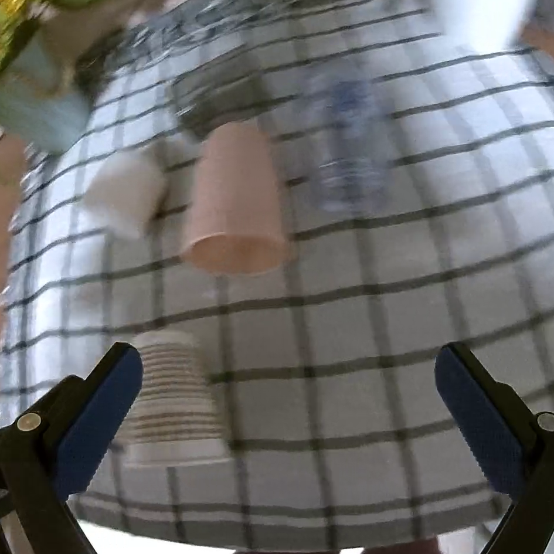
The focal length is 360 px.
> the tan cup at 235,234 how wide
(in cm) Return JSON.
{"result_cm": 6.3}
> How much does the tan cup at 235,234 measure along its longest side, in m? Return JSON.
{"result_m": 0.119}
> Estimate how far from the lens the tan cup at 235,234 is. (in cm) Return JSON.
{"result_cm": 22.2}
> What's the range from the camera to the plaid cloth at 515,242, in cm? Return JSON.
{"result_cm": 24.0}
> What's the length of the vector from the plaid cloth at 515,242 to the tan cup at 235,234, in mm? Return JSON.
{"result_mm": 210}
